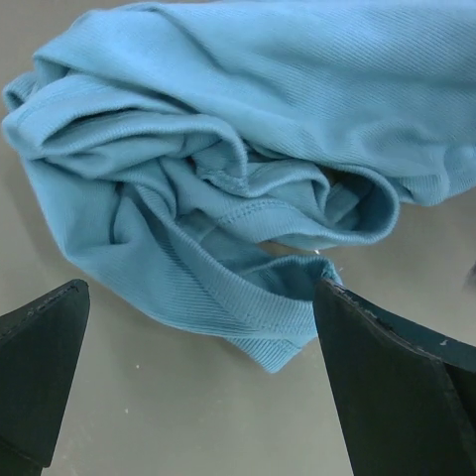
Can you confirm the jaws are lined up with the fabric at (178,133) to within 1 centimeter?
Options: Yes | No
No
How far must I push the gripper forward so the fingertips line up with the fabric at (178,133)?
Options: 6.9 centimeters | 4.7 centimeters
6.9 centimeters
